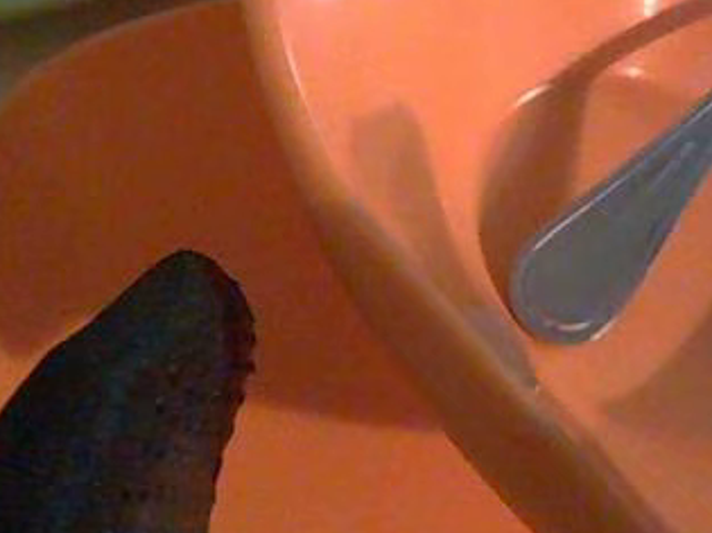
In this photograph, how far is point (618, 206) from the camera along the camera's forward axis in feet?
0.498

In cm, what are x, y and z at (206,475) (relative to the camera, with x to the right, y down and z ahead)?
(-1.4, 1.9, 8.7)

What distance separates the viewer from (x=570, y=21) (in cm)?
17.3

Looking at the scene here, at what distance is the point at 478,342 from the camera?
9.2 centimetres

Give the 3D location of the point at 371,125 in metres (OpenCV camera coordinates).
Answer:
(0.002, -0.019, 0.124)

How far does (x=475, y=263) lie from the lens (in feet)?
0.467

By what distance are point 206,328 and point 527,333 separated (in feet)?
0.220

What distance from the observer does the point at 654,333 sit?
0.488 feet

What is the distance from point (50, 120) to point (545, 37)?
0.294ft

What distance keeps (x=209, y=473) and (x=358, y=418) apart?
0.050m

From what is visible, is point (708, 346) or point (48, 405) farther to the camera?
point (708, 346)

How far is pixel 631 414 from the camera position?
139 mm

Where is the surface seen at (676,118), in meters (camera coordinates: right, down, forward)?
(0.064, -0.030, 0.176)

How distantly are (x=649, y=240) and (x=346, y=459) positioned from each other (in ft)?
0.205

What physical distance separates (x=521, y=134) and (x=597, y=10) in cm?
3.4

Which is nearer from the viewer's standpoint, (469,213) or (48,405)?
(48,405)

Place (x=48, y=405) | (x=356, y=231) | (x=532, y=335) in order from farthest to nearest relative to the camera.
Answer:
1. (x=532, y=335)
2. (x=356, y=231)
3. (x=48, y=405)

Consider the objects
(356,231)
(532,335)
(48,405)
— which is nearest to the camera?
(48,405)

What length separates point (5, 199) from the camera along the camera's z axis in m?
0.131

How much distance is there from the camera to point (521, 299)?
14.2 cm

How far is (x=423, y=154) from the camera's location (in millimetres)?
139

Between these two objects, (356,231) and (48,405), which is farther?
(356,231)
